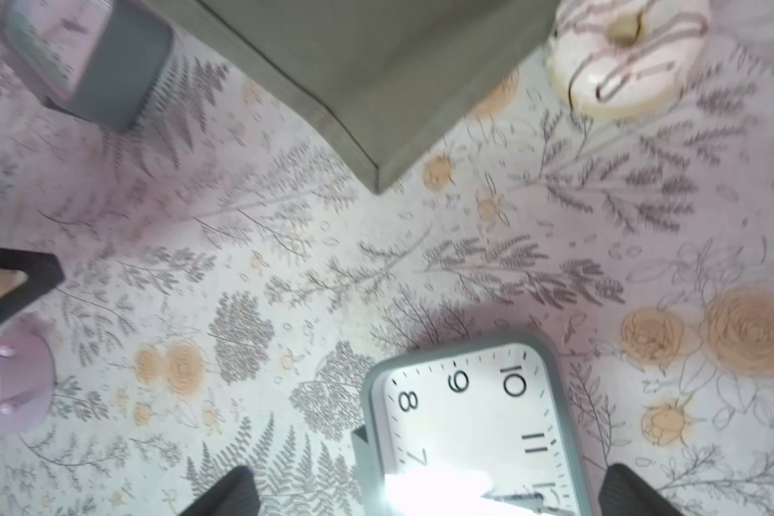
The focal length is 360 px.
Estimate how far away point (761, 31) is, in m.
0.17
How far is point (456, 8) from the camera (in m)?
0.19
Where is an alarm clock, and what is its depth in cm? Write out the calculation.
Position in the image: (477, 443)
Edges: (362, 502), (581, 467)
Apparent span = sqrt((581 - 362)**2 + (502 - 467)**2) = 222 px
True span ~ 10.7 cm
Depth = focal length * true span / apparent span = 360 * 10.7 / 222 = 17.4 cm
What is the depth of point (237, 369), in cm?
26.1
